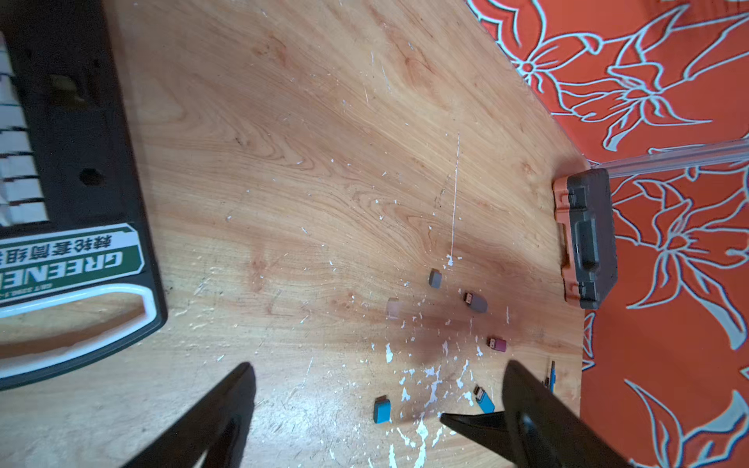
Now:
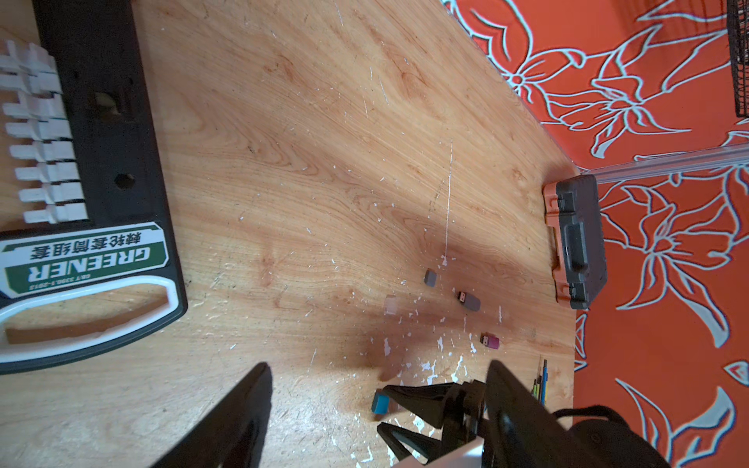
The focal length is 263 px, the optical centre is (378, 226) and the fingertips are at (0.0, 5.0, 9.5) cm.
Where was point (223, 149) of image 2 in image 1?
[207, 140]
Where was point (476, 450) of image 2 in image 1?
out of view
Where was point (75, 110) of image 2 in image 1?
[30, 95]
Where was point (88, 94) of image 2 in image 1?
[43, 76]
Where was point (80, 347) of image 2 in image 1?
[45, 365]
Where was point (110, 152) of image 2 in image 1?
[72, 144]
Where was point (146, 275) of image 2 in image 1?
[119, 283]
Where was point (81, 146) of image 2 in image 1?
[38, 136]
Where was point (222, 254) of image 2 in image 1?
[207, 257]
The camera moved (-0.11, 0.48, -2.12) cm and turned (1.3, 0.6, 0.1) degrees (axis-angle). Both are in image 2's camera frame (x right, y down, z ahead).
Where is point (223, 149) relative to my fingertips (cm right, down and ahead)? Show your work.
Same point in image 1: (207, 140)
Lens distortion: small
Corrected for the turn = (207, 140) rotated by (-1.3, -0.6, -0.1) degrees = (204, 146)
Shift in x = 204 − 223 = -19 px
Pixels from centre = 204 − 378 = -174 px
Depth = (focal length × move right − pixels from centre × move ahead) / shift = (263 × (-0.11) − (-174) × (-2.12)) / (-19) = (-28.93 − 368.88) / (-19) = -397.81 / (-19) = 20.9 cm
Right of the camera ≈ -12.4 cm
Down from the camera ≈ -5.8 cm
From the fingertips = (right, down, depth) − fingertips = (-12.4, -5.8, 20.9) − (0.0, 5.0, 9.5) = (-12.4, -10.8, 11.4) cm
If I closed now, would that point be between the fingertips? no
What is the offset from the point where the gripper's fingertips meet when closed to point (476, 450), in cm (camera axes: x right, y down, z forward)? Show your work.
Same point in image 1: out of view, so can't triangulate
Depth by eye ≈ 21.7 cm
Right of the camera ≈ 8.1 cm
Down from the camera ≈ 17.4 cm
From the fingertips = (right, down, depth) − fingertips = (8.1, 17.4, 21.7) − (0.0, 5.0, 9.5) = (8.1, 12.4, 12.2) cm
If I closed now, would that point be between the fingertips? no
